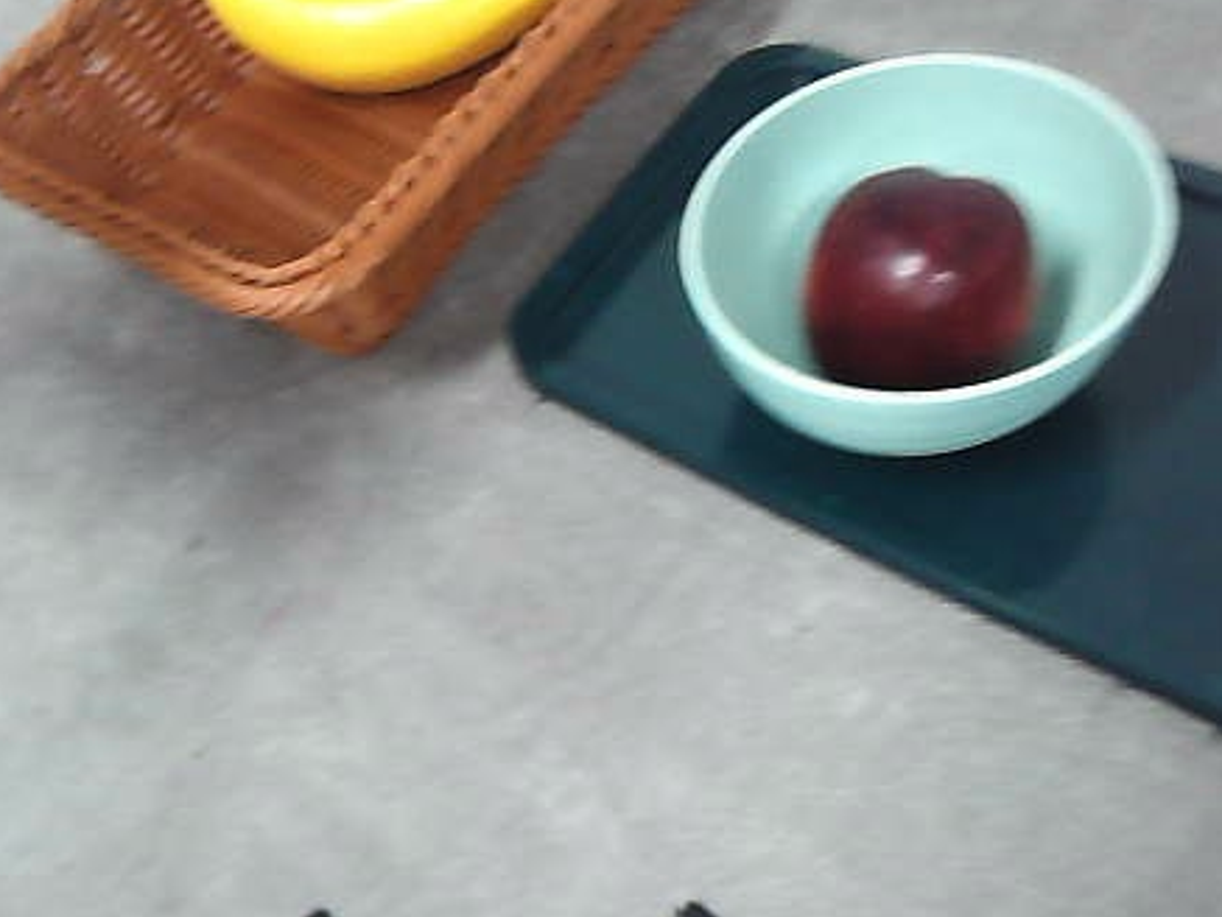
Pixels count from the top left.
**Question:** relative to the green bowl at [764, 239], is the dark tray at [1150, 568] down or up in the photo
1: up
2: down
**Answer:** 2

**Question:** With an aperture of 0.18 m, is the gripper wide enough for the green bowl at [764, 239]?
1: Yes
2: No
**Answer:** 1

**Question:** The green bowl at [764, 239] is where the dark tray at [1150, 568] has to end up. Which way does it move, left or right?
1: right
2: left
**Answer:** 2

